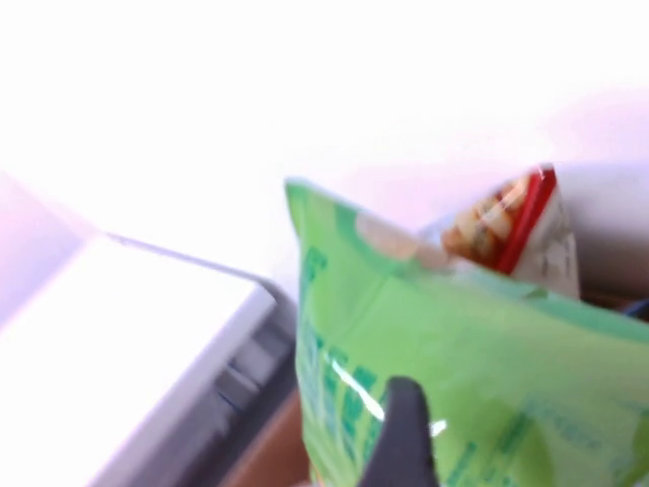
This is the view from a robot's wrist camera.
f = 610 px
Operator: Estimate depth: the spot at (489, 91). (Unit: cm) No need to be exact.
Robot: ~26 cm.
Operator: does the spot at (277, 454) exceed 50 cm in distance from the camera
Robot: No.
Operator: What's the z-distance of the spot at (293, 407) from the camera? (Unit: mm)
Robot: ~343 mm.
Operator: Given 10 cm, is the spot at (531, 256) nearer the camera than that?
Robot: No.
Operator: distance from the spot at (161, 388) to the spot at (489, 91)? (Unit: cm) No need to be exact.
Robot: ~52 cm.
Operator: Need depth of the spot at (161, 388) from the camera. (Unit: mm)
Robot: ~664 mm.
